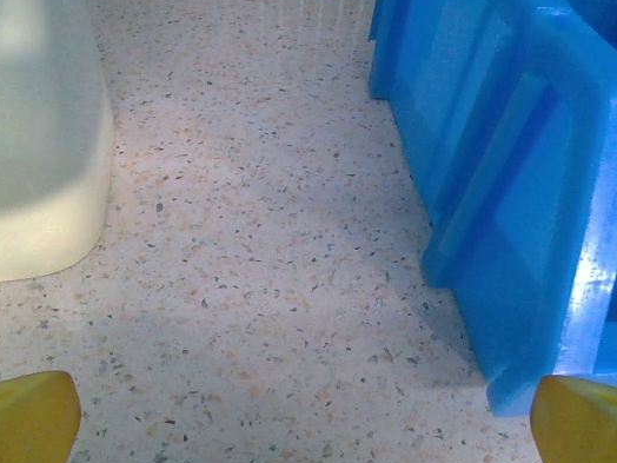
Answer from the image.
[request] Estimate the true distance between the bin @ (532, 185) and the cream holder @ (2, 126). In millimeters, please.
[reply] Just about 155 mm.
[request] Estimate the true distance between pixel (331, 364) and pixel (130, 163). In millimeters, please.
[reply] Just about 143 mm.
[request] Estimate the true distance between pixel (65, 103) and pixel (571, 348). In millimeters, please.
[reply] Just about 171 mm.
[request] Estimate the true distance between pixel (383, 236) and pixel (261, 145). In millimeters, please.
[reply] Just about 84 mm.
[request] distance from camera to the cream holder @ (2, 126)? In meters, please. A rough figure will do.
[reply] Depth: 0.13 m.
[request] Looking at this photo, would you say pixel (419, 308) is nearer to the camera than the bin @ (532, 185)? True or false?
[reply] False
